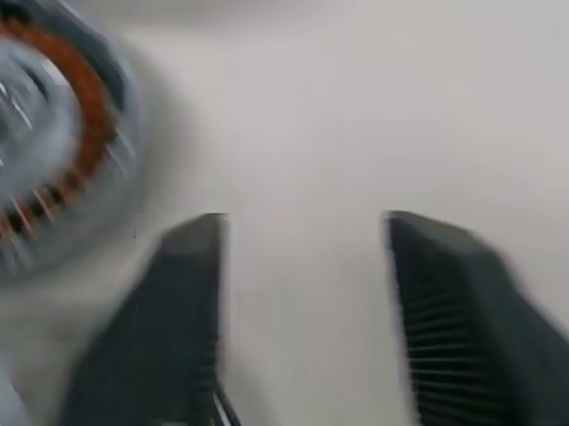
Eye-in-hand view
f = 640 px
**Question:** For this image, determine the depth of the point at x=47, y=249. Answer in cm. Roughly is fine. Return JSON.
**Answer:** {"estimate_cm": 15}

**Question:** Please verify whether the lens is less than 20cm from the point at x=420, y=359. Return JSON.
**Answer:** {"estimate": true}

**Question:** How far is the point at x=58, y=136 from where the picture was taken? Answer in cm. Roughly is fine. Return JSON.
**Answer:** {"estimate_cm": 17}

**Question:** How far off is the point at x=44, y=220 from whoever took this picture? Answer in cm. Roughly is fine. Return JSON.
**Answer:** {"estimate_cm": 16}

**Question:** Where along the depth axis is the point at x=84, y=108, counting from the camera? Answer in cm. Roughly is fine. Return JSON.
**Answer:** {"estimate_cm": 17}

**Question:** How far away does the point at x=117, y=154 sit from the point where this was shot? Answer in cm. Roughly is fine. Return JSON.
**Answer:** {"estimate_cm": 17}

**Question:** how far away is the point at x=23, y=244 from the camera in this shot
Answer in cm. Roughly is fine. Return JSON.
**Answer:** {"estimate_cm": 15}

